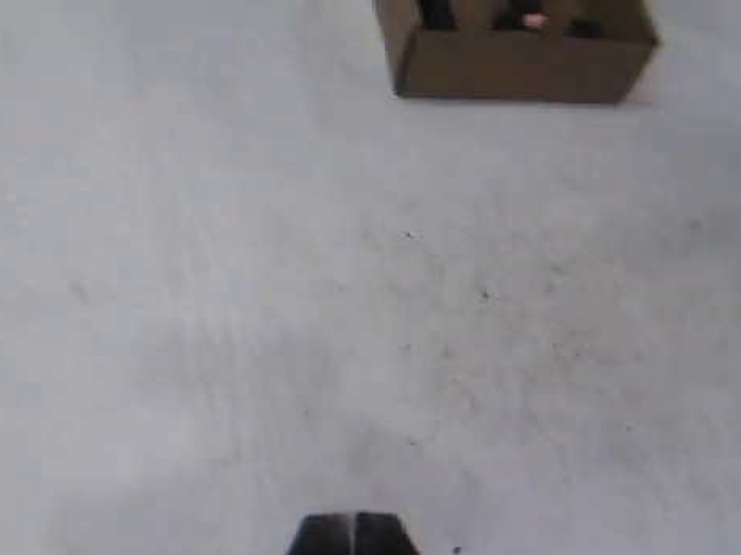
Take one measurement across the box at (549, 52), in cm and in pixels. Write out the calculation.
Physical size ~ 16.6 cm
Edge pixels: (385, 52), (654, 52)
Size in pixels = 654 - 385 = 269 px
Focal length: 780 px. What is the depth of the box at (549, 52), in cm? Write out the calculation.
Depth = focal length * physical size / size in pixels = 780 * 16.6 / 269 = 48.1 cm
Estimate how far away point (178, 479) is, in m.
0.36
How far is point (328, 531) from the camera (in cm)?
10.5
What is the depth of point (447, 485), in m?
0.37
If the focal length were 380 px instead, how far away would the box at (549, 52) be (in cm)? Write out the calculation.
Depth = focal length * physical size / size in pixels = 380 * 16.6 / 269 = 23.4 cm
